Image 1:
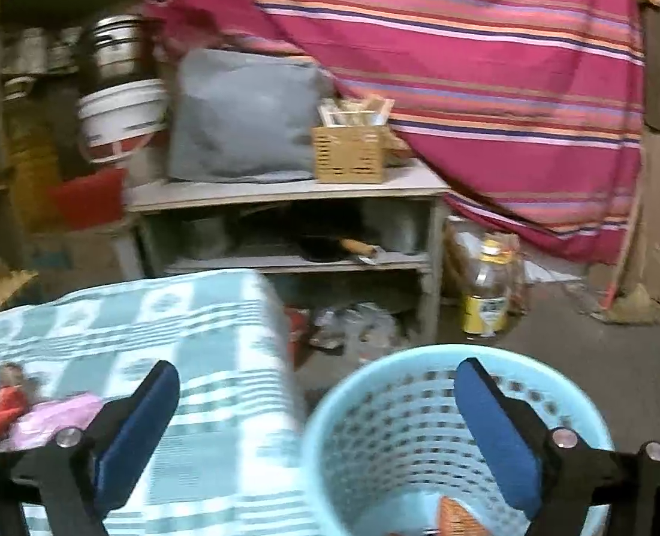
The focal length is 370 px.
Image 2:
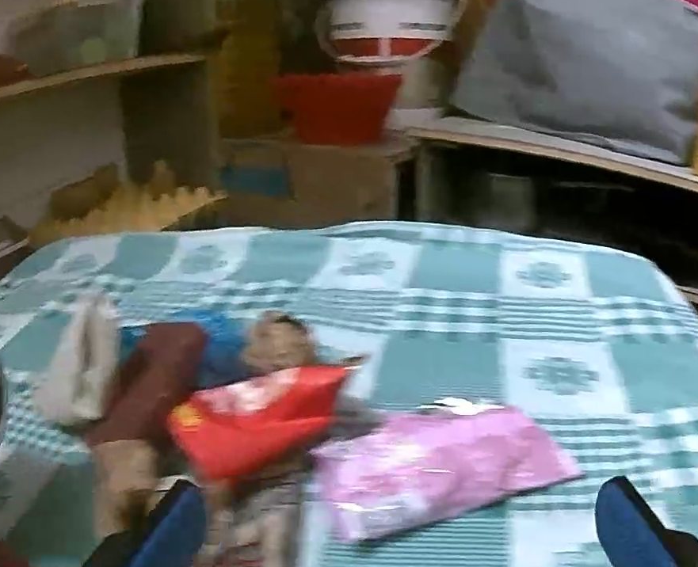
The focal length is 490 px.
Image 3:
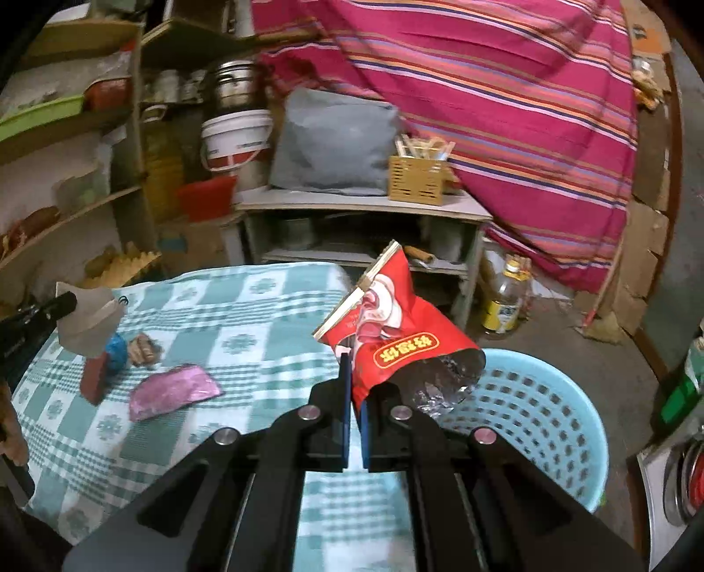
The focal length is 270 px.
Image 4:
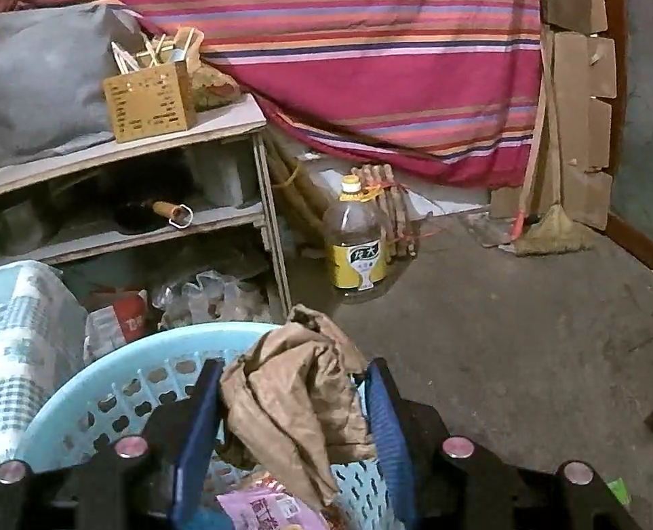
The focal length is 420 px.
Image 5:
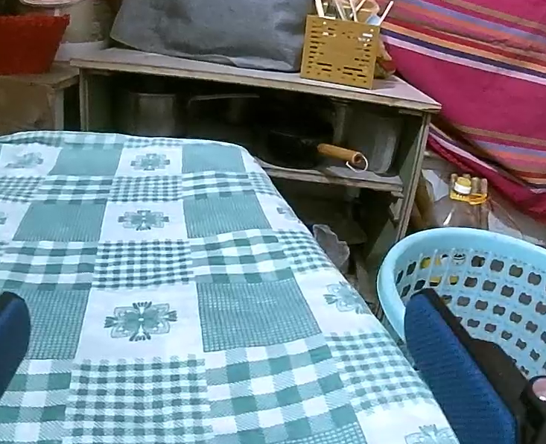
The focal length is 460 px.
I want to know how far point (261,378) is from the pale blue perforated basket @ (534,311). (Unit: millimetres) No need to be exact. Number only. 333
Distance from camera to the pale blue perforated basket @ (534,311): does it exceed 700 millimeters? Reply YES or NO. NO
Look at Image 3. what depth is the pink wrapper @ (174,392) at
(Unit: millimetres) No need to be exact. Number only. 245
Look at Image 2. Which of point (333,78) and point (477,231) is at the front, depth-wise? point (477,231)
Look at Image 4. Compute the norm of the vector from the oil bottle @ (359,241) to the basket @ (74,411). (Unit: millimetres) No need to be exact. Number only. 887
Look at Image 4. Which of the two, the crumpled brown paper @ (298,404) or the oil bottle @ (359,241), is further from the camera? oil bottle
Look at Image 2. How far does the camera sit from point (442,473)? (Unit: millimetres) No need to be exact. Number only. 194
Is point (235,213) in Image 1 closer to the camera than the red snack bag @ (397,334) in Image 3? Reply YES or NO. NO
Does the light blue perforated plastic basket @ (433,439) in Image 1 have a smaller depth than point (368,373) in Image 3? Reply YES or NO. NO
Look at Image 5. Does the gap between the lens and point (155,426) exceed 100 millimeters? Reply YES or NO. YES
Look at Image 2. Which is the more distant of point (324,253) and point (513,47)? point (513,47)
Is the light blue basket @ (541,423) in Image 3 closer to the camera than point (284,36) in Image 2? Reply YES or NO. YES
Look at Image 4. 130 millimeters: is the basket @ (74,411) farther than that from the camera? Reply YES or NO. YES
